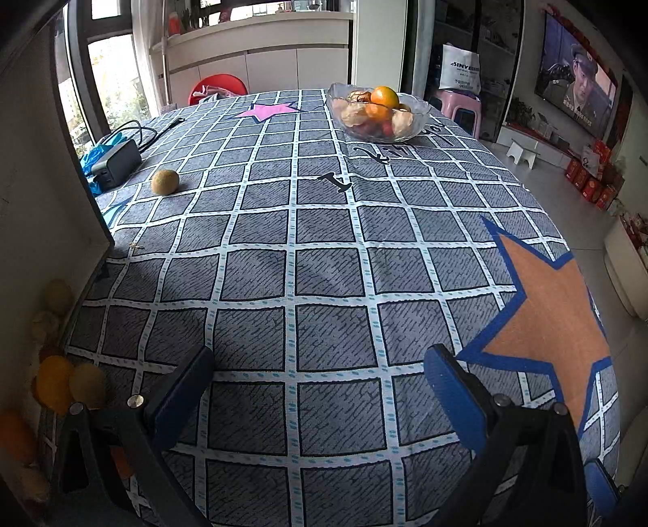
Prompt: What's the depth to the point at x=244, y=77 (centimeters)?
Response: It's about 101.9 centimeters away.

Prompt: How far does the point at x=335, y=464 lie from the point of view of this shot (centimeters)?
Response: Somewhere near 8.2 centimeters.

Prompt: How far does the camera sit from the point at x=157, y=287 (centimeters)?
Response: 13.5 centimeters.

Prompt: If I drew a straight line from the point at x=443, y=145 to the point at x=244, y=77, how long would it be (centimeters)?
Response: Roughly 135.2 centimeters in a straight line.

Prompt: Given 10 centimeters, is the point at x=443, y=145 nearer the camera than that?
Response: no

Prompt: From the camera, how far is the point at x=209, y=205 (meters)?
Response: 0.180 meters from the camera.

